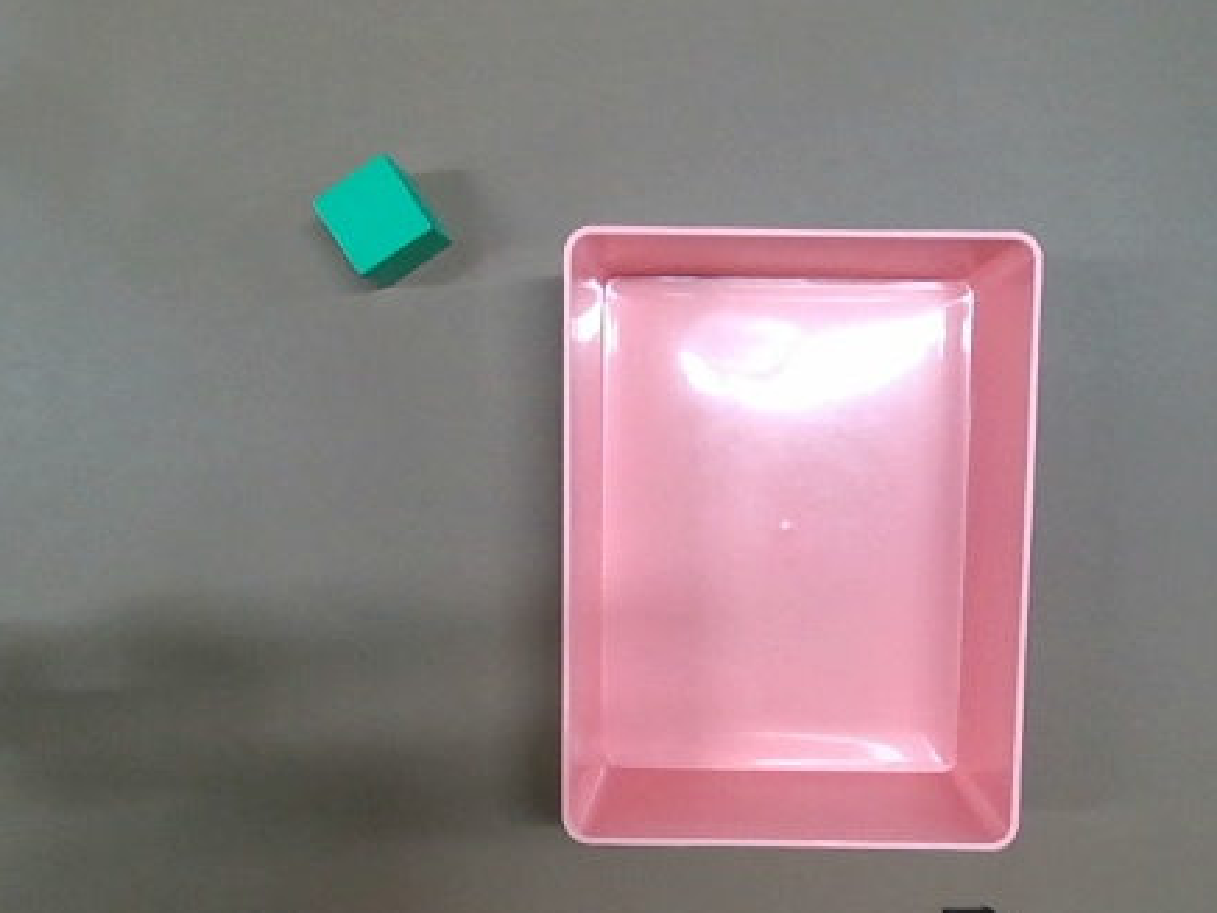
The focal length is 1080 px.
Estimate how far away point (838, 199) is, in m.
0.630
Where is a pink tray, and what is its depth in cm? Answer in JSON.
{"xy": [805, 406], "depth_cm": 64.1}
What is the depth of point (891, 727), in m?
0.662
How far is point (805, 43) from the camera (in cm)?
62.1
